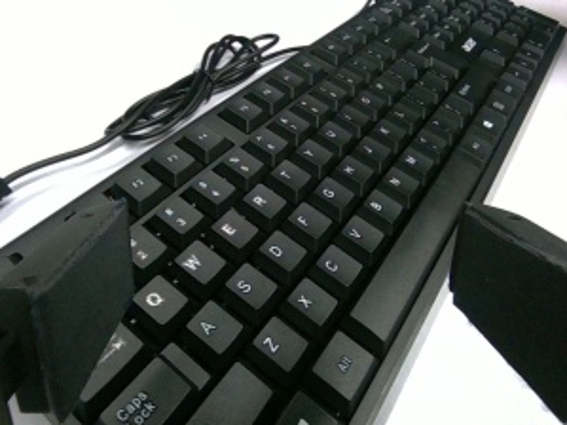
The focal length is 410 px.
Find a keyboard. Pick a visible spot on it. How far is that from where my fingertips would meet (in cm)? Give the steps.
Where the fingertips would meet: at (293, 220), depth ≈ 11.2 cm
Keyboard: at (296, 198), depth ≈ 17.1 cm
Forward = object depth − fingertip depth = 17.1 − 11.2 = 5.9 cm
Right of the fingertips ≈ 0.7 cm
Down from the fingertips ≈ -0.6 cm
Total distance = √(forward² + right² + down²) = √(5.9² + 0.7² + (-0.6)²) = 6.0 cm
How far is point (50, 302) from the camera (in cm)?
6.2
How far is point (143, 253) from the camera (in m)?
0.14
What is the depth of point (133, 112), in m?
0.21
